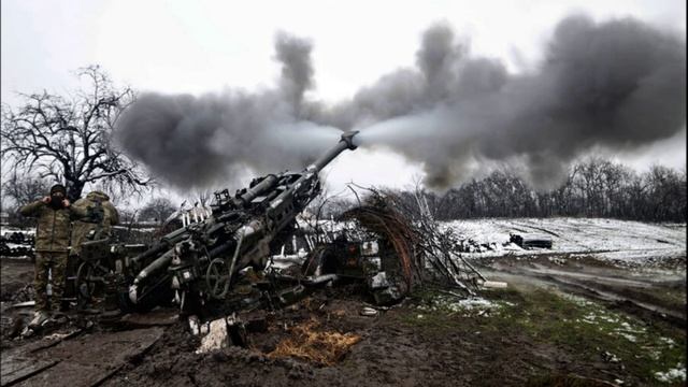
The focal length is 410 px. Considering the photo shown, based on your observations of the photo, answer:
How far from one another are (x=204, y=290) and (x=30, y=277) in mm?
8865

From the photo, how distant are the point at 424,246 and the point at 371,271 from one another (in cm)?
158

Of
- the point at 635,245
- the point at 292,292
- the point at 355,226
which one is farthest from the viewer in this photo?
the point at 635,245

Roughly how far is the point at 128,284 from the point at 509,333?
6.27 meters

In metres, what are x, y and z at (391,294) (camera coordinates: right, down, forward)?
(0.91, 1.92, 7.75)

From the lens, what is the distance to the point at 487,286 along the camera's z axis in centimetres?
930

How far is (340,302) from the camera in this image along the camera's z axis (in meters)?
7.90

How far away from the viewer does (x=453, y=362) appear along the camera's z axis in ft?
15.2

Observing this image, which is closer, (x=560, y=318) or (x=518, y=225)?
(x=560, y=318)

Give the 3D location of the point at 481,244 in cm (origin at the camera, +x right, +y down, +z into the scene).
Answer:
(732, 273, 2169)

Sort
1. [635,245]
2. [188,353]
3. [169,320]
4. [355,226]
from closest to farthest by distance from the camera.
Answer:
[188,353], [169,320], [355,226], [635,245]

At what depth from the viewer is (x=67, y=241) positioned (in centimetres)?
749

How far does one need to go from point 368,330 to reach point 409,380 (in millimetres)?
1889

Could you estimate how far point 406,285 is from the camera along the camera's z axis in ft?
26.8

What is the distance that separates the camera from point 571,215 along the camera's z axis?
48.8 m

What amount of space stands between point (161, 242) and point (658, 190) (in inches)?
1749

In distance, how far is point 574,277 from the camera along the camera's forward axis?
37.6ft

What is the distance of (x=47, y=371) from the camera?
4746 millimetres

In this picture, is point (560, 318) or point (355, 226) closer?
point (560, 318)

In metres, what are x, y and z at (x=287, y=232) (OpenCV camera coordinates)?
(-1.29, 0.89, 9.25)

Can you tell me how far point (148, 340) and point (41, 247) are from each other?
3285mm

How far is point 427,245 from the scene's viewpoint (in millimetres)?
9836

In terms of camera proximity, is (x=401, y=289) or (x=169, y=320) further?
(x=401, y=289)
